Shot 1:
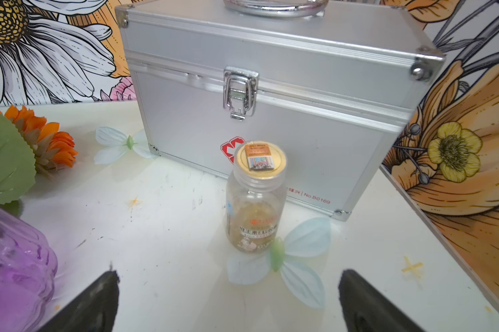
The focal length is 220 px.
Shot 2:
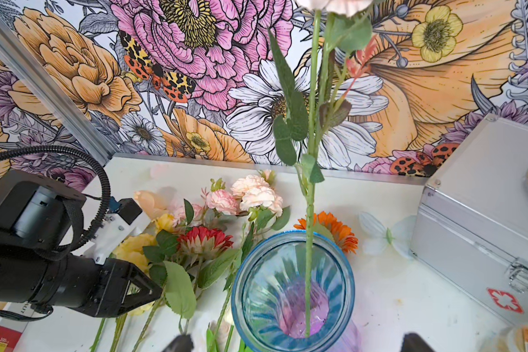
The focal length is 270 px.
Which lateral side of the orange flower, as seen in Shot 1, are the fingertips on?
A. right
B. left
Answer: A
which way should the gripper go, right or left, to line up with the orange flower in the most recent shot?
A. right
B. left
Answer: A
